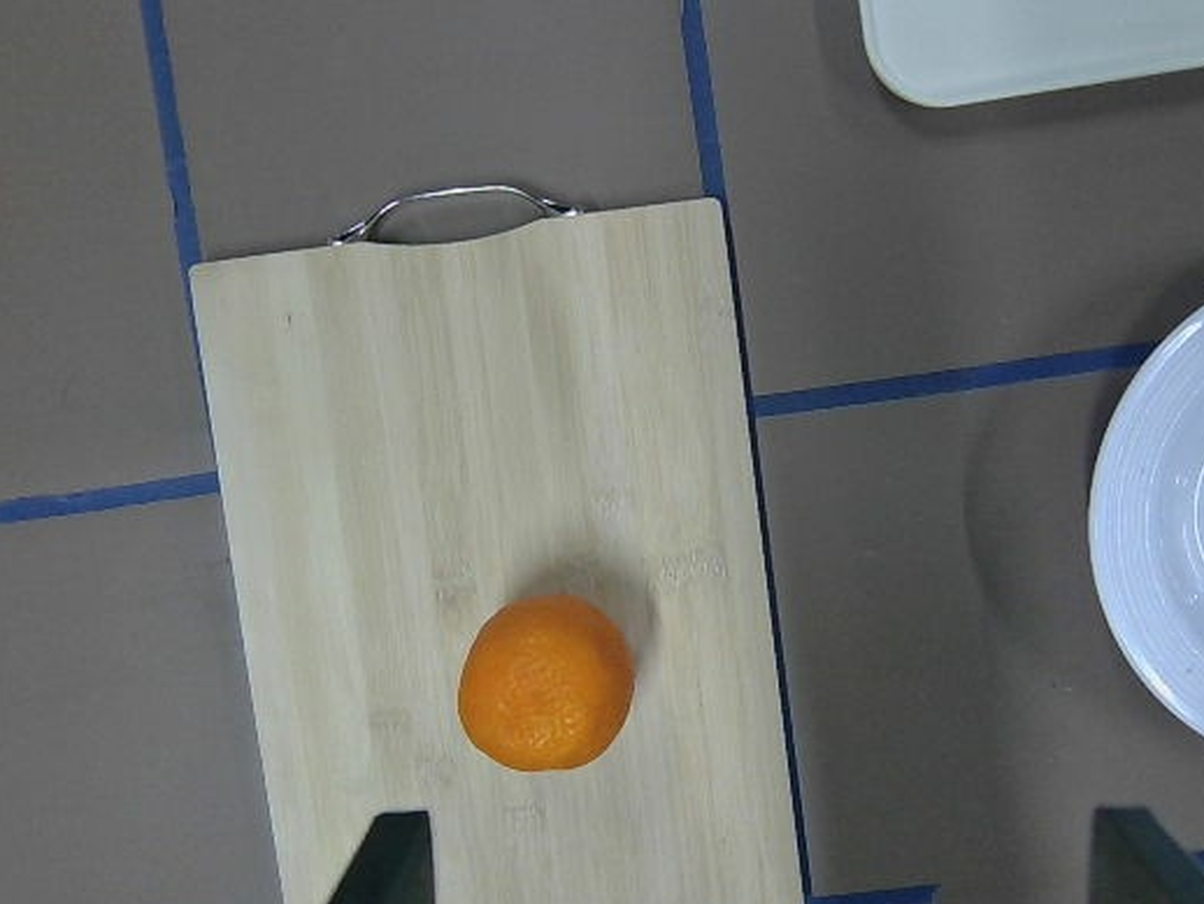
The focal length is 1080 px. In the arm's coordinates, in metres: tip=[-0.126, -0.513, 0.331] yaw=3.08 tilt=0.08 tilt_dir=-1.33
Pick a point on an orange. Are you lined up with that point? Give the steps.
Orange: pixel (549, 686)
Spot straight below the gripper: (721, 554)
Offset right in the picture ≈ -0.070 m
Offset up in the picture ≈ -0.041 m
Picture right, in the arm's axes = (cos(yaw), sin(yaw)) = (cos(3.08), sin(3.08)) = (-0.998, 0.062)
Picture up, in the arm's axes = (-sin(yaw), cos(yaw)) = (-0.062, -0.998)
Move = offset right × picture right + offset up × picture up = -0.070 × (-0.998, 0.062) + (-0.041) × (-0.062, -0.998) = (0.072, 0.037) m
Goal = tip + move = (-0.126, -0.513) + (0.072, 0.037) = (-0.054, -0.476) m
Distance to move = √(0.072² + 0.037²) = 0.081 m
Lined up (within 0.02 m)? 0.081 ≥ 0.02, so no
